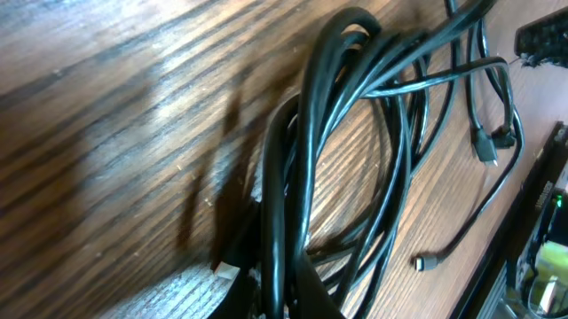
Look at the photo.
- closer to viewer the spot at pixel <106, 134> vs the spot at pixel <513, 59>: the spot at pixel <106, 134>
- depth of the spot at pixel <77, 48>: 6.3 centimeters
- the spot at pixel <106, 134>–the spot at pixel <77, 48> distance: 2.0 centimeters
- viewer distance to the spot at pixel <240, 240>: 10.1 centimeters
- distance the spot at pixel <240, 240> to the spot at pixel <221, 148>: 3.3 centimeters
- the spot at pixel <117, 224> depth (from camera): 7.7 centimeters
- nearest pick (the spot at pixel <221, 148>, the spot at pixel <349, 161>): the spot at pixel <221, 148>
